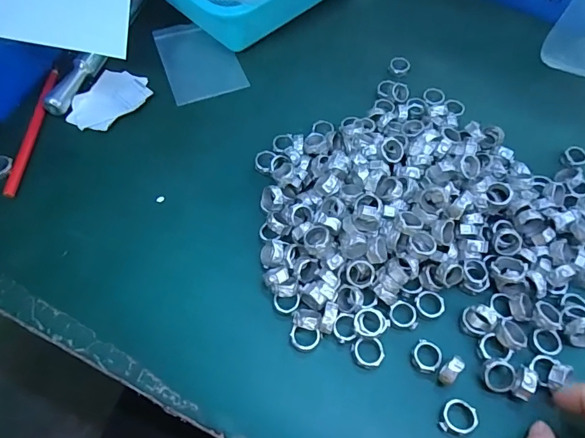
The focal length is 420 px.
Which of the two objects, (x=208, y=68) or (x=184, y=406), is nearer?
(x=184, y=406)

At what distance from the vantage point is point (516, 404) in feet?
0.98

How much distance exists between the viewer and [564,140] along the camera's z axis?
1.349 ft

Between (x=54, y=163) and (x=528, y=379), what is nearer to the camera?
(x=528, y=379)

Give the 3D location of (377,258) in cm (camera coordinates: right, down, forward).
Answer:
(6.4, 3.0, 31.7)

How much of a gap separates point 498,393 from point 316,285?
0.15 meters

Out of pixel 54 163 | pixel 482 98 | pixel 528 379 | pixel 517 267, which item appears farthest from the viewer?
pixel 482 98

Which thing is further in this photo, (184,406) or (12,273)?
(12,273)

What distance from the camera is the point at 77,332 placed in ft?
1.08

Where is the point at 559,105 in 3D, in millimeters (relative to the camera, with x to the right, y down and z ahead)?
(269, -115, 422)

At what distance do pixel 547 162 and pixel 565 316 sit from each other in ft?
0.52

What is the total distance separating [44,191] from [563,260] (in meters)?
0.45

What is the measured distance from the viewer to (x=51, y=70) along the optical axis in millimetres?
440

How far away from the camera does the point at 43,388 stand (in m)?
0.98

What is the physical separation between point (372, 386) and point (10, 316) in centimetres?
29.1

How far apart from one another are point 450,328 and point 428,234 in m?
0.07

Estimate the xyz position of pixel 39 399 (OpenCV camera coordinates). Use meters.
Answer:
(-0.592, 0.423, 0.980)

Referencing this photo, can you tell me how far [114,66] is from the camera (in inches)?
17.86

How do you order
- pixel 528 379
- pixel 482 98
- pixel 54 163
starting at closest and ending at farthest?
pixel 528 379
pixel 54 163
pixel 482 98

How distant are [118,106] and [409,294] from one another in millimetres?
332

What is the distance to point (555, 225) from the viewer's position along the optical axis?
13.42 inches

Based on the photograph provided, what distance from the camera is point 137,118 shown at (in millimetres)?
424

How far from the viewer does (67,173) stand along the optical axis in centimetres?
38.8
